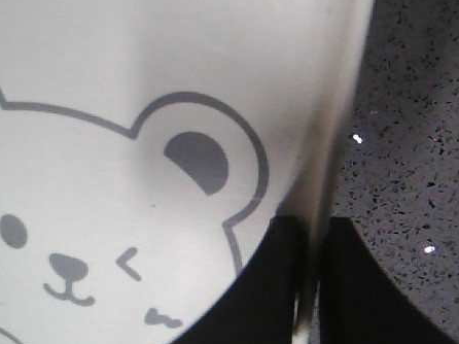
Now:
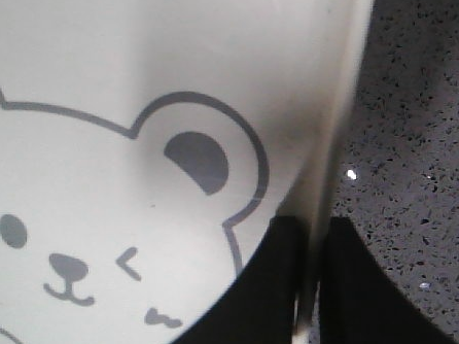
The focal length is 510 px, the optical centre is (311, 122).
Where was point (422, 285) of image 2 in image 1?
[428, 249]
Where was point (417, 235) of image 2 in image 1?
[423, 198]
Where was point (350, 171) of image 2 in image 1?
[355, 135]
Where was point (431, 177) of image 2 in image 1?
[438, 140]
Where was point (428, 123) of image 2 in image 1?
[435, 84]
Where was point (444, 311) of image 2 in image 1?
[450, 275]
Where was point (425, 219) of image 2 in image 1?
[431, 183]
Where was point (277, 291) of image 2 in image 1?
on the gripper
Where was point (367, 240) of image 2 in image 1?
[373, 204]
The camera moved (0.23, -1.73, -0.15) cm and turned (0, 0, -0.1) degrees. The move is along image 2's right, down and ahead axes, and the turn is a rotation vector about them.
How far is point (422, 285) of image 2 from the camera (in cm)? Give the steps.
In image 1: (428, 249)
Lens distortion: small
Corrected for the turn = (428, 249) rotated by (0, 0, 0.1) degrees = (428, 249)
Parallax in y = 249 − 285 = -36 px
Pixels from centre = 249 − 122 = 127 px
Depth = (focal length × move down − pixels from centre × move ahead) ÷ parallax = (510 × (-1.73) − 127 × (-0.15)) ÷ (-36) = (-882.3 − (-19.05)) ÷ (-36) = -863.25 ÷ (-36) = 24.0 cm
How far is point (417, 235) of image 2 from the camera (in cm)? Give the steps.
In image 1: (423, 198)
Lens distortion: small
Corrected for the turn = (423, 198) rotated by (0, 0, 0.1) degrees = (423, 198)
Parallax in y = 198 − 235 = -37 px
Pixels from centre = 198 − 122 = 76 px
Depth = (focal length × move down − pixels from centre × move ahead) ÷ parallax = (510 × (-1.73) − 76 × (-0.15)) ÷ (-37) = (-882.3 − (-11.4)) ÷ (-37) = -870.9 ÷ (-37) = 23.5 cm
